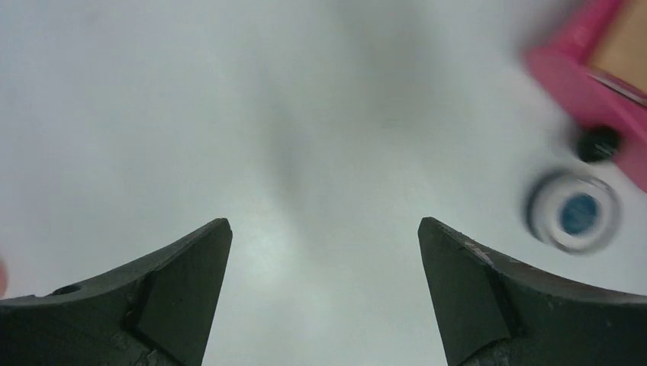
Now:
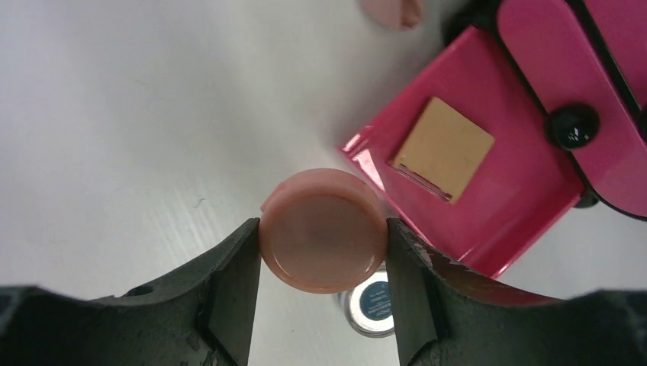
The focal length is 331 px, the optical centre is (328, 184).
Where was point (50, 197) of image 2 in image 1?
[235, 126]
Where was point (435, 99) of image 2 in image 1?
out of view
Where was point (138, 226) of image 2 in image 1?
[311, 147]
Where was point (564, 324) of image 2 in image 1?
on the gripper
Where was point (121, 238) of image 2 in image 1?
[297, 160]
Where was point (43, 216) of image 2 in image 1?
[231, 144]
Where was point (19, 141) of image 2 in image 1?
[208, 78]
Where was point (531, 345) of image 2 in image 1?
on the gripper
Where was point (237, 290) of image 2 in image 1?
on the gripper
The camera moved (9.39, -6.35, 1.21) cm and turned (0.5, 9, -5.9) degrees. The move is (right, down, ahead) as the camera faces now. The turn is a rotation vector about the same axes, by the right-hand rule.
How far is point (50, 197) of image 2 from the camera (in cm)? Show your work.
Same point in image 1: (235, 126)
Lens distortion: small
Without the rotation = (235, 126) rotated by (-0.5, -9, 5.9) degrees = (183, 113)
Parallax in x = 183 − 50 = 133 px
Pixels from centre = 183 − 328 = -145 px
Depth = (focal length × move right − pixels from centre × move ahead) ÷ parallax = (331 × 9.39 − (-145) × 1.21) ÷ 133 = (3108.09 − (-175.45)) ÷ 133 = 3283.54 ÷ 133 = 24.7 cm
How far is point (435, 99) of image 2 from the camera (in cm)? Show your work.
Same point in image 1: out of view, so can't triangulate
Depth by eye ≈ 26.8 cm
